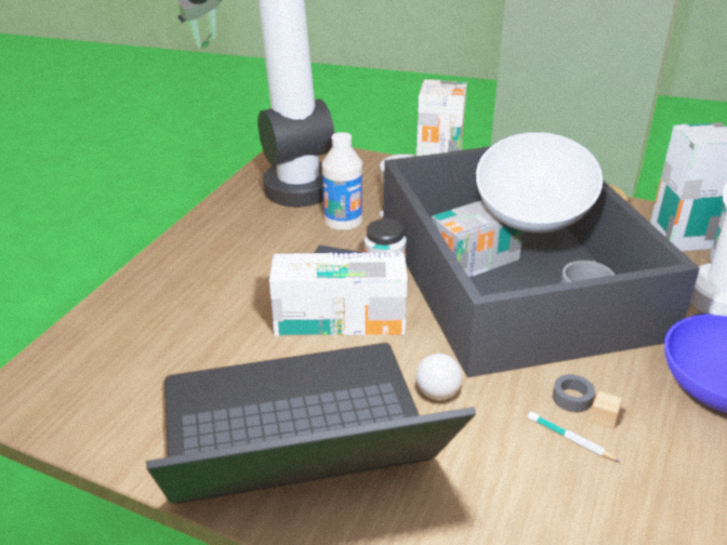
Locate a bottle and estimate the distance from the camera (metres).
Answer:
[342,185], 1.267 metres

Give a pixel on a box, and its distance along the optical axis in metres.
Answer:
(695,184), 1.187 metres

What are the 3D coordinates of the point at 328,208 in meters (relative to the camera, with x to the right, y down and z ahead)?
(-0.059, -0.108, 1.304)

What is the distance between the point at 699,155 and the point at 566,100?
1.562 meters

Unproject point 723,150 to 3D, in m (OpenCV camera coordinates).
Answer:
(0.520, -0.176, 1.160)

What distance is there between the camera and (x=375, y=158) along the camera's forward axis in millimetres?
1533

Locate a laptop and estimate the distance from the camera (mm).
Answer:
(289,411), 944 mm

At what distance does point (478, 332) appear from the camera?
3.191 feet

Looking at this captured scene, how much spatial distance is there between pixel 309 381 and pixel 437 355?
166 mm

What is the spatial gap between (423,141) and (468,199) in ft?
0.414

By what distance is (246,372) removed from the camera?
100.3 cm

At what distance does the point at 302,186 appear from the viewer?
53.86 inches

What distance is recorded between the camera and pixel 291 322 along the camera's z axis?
1.070 meters

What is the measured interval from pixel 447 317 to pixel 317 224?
0.362 m

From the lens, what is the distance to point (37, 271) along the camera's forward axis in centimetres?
258.8

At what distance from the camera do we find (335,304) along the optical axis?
105.3 centimetres

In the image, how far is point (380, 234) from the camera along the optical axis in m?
1.122
